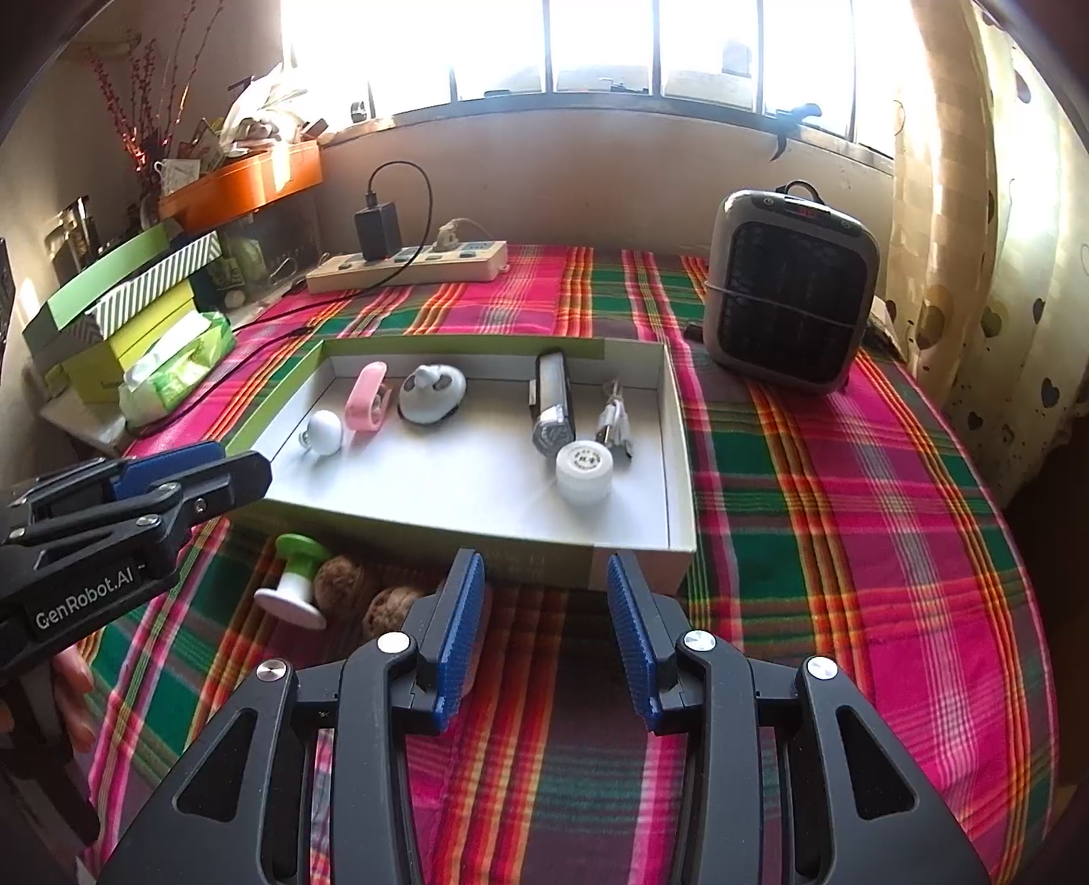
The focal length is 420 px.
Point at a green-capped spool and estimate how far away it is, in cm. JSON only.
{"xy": [295, 579], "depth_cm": 14.8}
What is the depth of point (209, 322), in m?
0.332
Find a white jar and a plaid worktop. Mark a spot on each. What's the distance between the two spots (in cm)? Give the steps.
White jar: pixel (584, 472), depth ≈ 19.1 cm
Plaid worktop: pixel (851, 518), depth ≈ 18.4 cm
Offset in the image plane ≈ 15.5 cm
Depth offset = 19.1 − 18.4 = 0.7 cm
Straight-line distance = √(offset in the image plane² + depth offset²) = √(15.5² + 0.7²) = 15.5 cm
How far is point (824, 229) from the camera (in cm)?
18.4
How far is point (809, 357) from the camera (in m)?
0.235
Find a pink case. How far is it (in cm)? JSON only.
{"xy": [366, 397], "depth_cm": 23.5}
